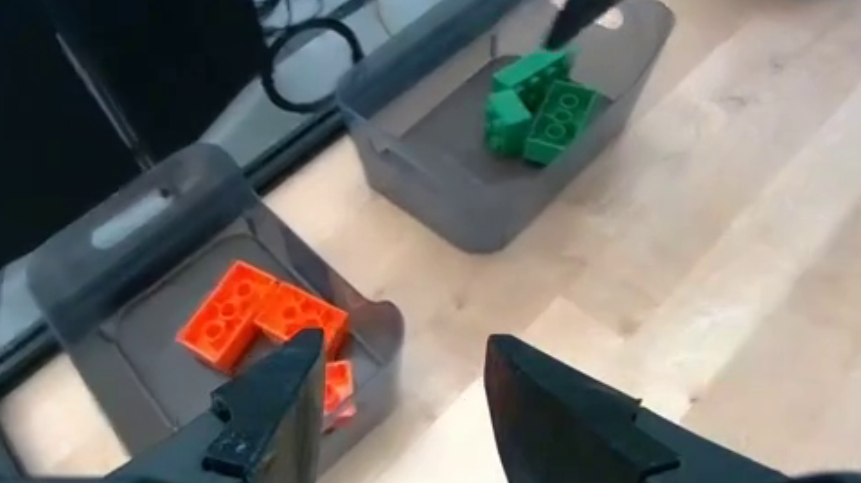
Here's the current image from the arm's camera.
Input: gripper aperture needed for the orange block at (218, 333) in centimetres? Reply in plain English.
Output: 3.8 cm, roughly.
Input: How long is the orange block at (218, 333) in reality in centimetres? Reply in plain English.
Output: It's about 6.4 cm long.
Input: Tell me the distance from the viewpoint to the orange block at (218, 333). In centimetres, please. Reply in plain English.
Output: It's 35.0 cm away.
